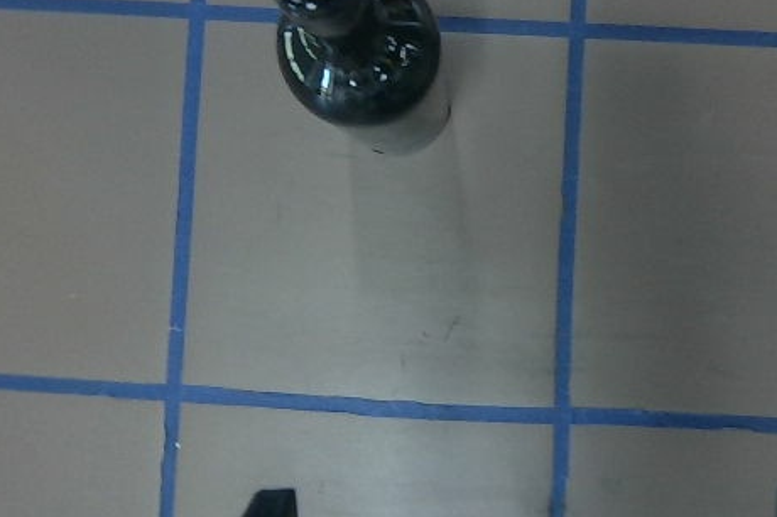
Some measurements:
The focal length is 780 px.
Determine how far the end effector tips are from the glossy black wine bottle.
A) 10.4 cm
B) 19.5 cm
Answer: B)
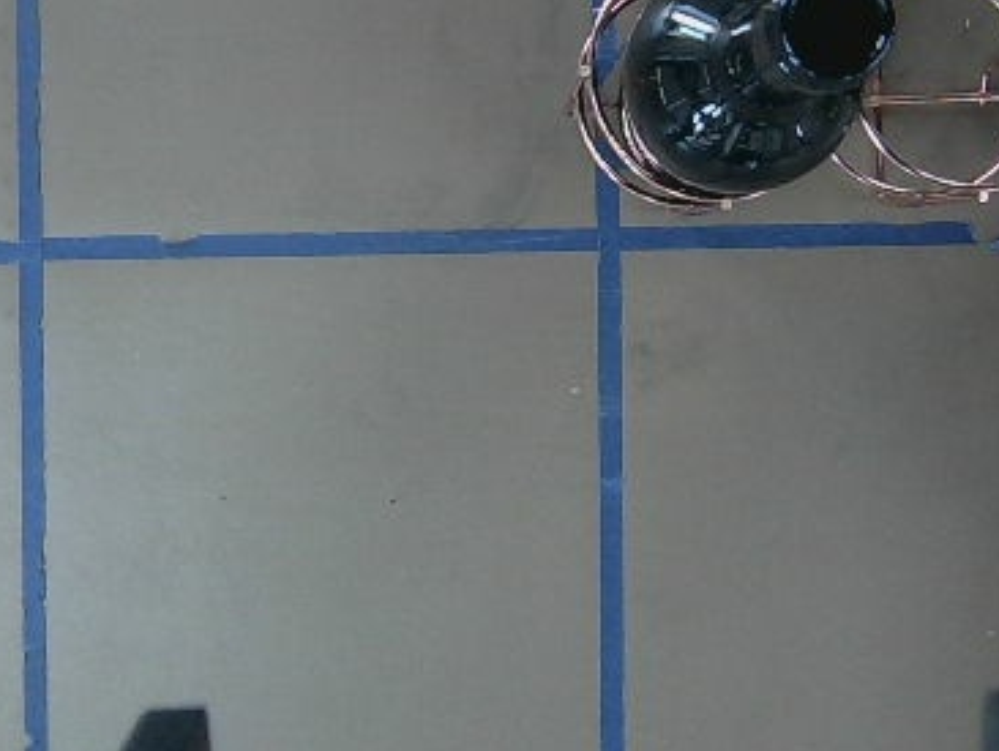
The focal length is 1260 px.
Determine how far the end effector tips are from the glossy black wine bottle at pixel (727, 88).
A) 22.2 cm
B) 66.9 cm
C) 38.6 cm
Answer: A)
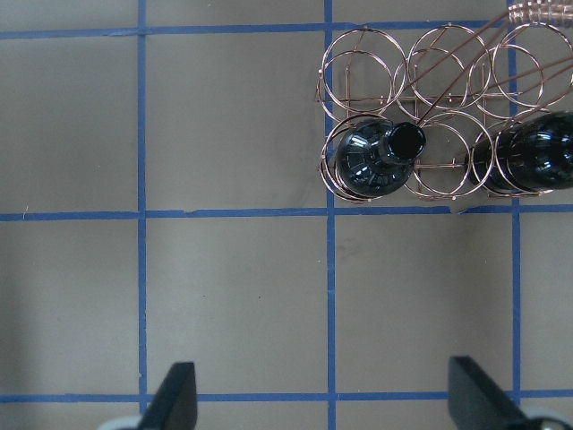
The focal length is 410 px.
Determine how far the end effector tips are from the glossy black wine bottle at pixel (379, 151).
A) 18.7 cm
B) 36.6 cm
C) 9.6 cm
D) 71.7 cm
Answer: A)
